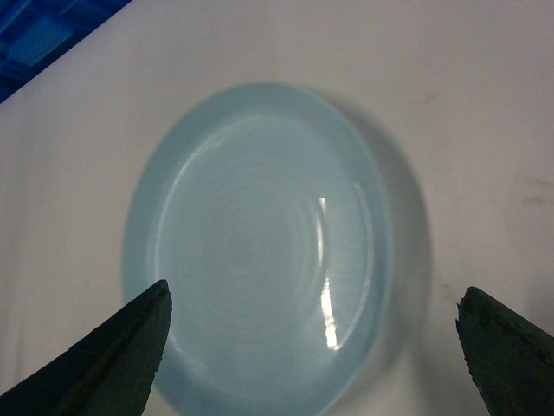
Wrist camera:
Starting from the current fingertip position, how should the arm move in the gripper frame to reach the blue crate at (39,29), in millimetres? Format: JSON Positive means right and up and forward.
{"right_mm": -275, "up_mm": 56, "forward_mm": 343}
